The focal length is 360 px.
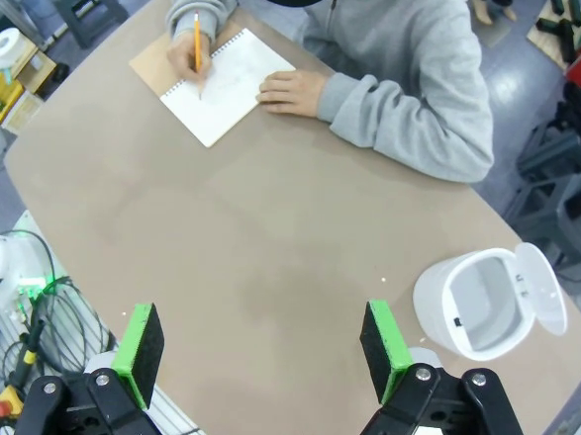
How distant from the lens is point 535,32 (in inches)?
62.09

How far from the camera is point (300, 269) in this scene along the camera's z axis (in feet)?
1.783

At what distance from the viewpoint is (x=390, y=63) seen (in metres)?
0.597

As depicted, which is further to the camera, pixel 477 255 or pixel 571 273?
pixel 571 273

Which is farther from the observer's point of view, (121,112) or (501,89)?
(501,89)

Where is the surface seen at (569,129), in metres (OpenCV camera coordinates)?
(1.113, -0.362, 1.094)

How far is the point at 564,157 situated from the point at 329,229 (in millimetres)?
1240

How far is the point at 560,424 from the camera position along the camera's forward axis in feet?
3.878

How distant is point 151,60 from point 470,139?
0.599m

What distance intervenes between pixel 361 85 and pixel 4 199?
6.583 ft

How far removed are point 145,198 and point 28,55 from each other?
161.3 cm

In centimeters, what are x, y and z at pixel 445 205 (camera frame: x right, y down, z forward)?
(25.2, -2.1, 54.7)

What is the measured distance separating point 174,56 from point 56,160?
1.057ft

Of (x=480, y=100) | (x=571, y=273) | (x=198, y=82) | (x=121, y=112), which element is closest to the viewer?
(x=480, y=100)

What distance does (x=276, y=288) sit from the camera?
1.773 ft

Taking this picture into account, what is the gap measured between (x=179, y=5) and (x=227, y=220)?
0.421m

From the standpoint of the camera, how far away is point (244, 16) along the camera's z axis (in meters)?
0.643

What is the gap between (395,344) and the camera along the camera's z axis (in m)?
0.113

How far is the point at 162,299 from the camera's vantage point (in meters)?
0.548

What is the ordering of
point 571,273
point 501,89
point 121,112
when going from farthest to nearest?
point 501,89 → point 571,273 → point 121,112

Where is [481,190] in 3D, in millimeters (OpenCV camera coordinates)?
(856, -126, 1453)

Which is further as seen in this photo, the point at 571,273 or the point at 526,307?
the point at 571,273

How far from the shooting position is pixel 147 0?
1688 mm
